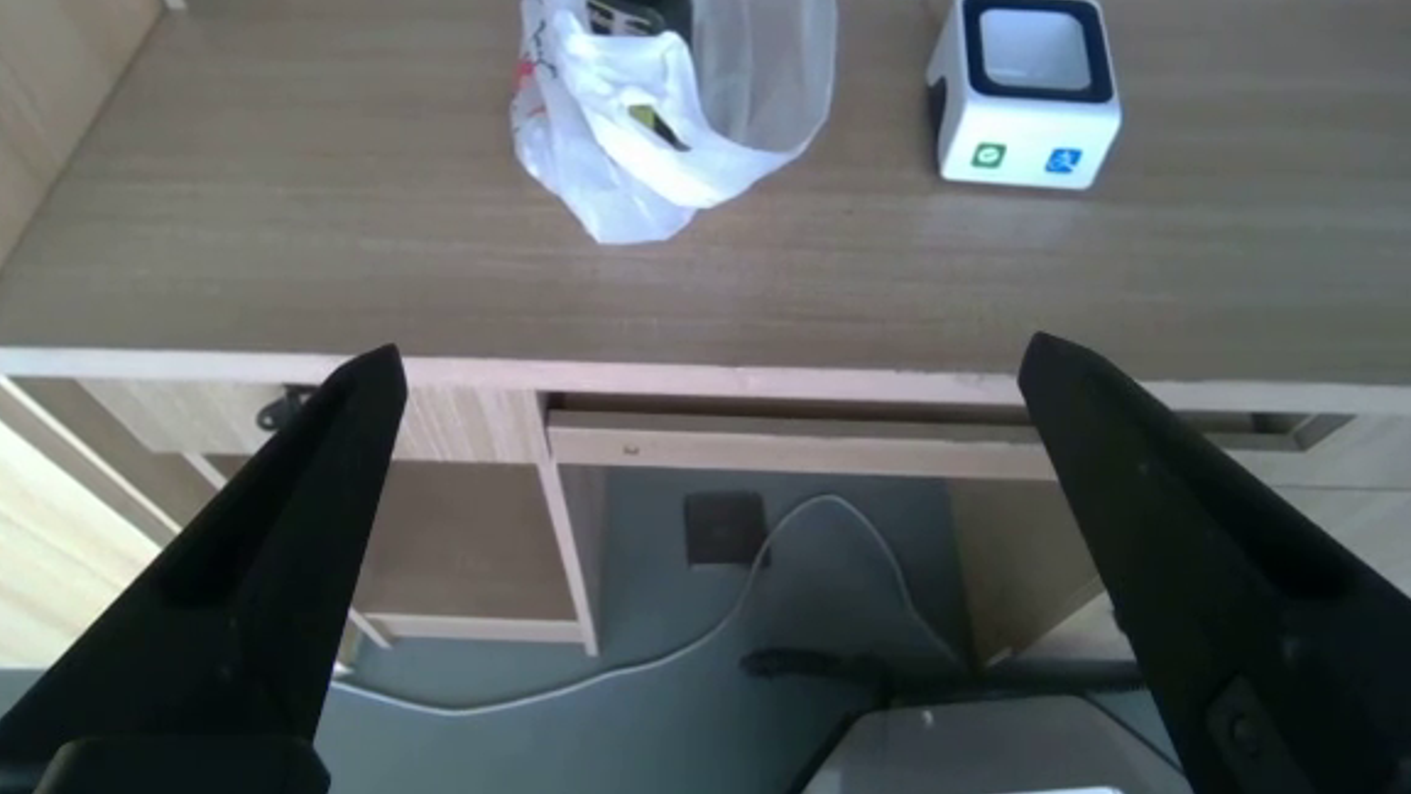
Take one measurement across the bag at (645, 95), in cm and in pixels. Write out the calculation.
Real size ≈ 19.7 cm
Endpoints: (515, 95), (831, 95)
Size in pixels = 831 - 515 = 316 px
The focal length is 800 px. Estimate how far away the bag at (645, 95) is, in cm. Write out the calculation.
Distance from the camera = focal length × real size / size in pixels = 800 × 19.7 / 316 = 49.9 cm
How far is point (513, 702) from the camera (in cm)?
100.8
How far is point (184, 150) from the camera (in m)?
0.525
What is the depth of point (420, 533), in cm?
101.0
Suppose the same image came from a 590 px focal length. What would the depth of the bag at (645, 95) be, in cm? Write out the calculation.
Distance from the camera = focal length × real size / size in pixels = 590 × 19.7 / 316 = 36.8 cm
